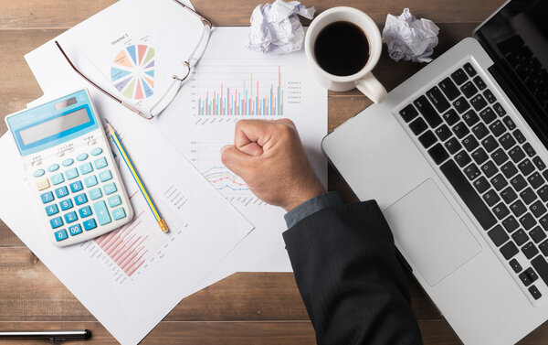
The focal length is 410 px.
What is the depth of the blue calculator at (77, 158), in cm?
65.0
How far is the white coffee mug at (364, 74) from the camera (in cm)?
56.5
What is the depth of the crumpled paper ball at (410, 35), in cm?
62.8
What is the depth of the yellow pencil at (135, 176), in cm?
65.7
